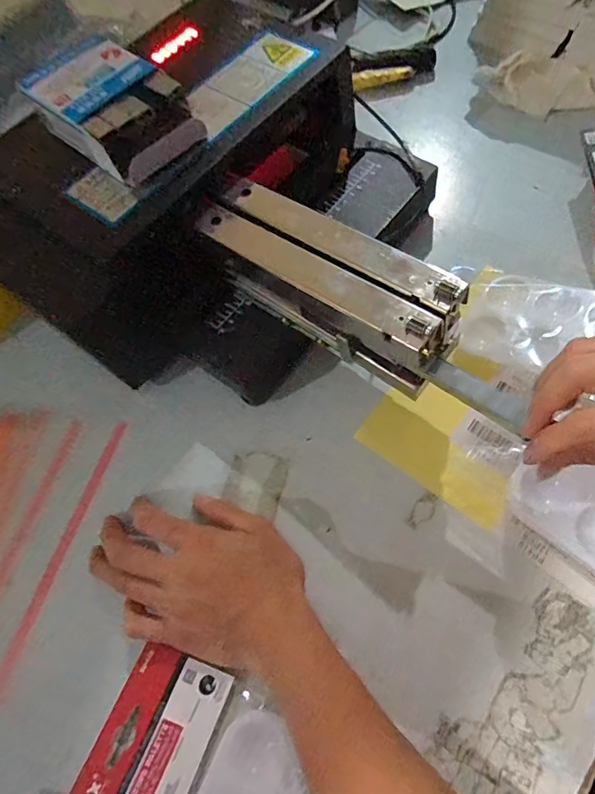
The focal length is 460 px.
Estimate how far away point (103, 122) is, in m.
0.298
